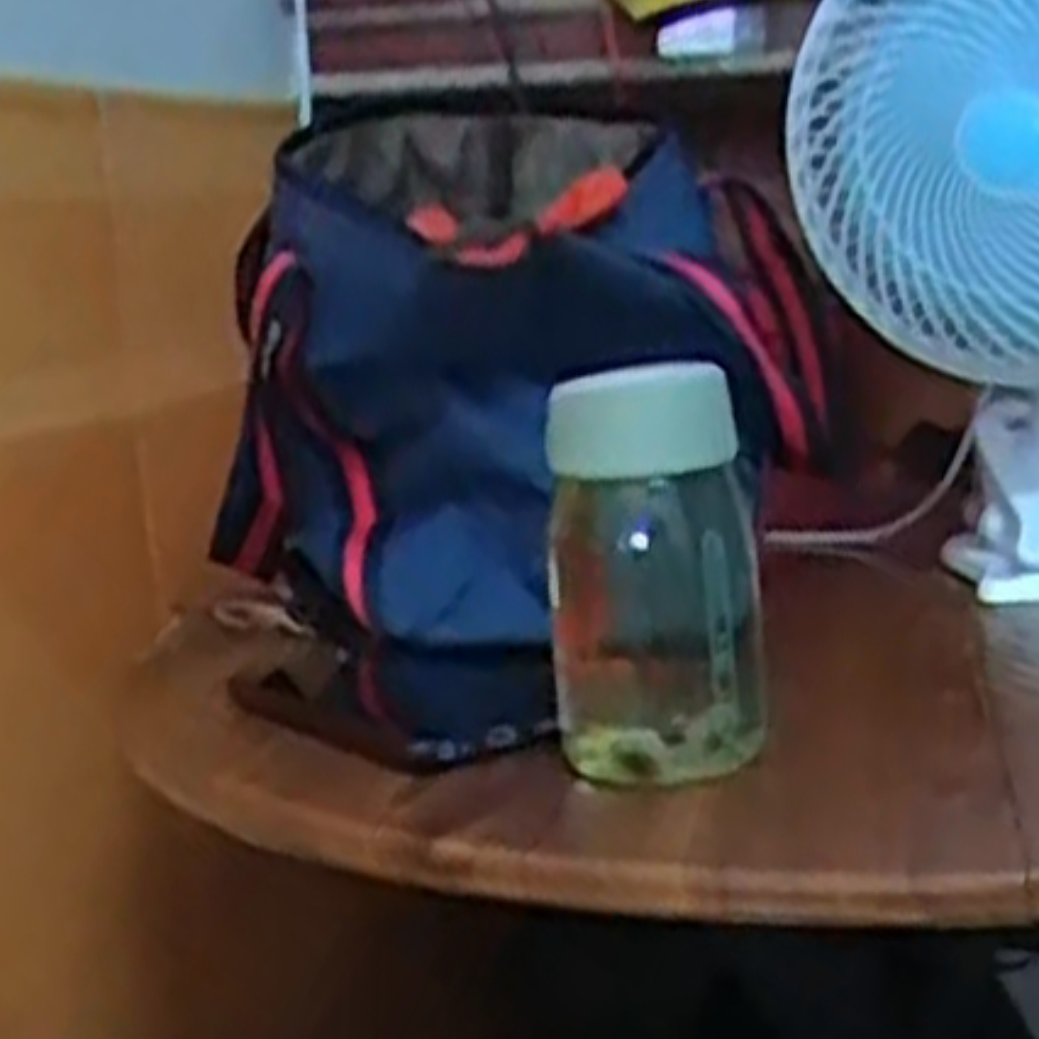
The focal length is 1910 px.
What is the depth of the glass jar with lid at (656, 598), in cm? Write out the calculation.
Endpoints: (645, 363), (668, 786)
Physical span ≈ 14.1 cm
Apparent span = √((668 − 645)² + (786 − 363)²) = 424 px
Depth = focal length × physical span / apparent span = 1910 × 14.1 / 424 = 63.5 cm
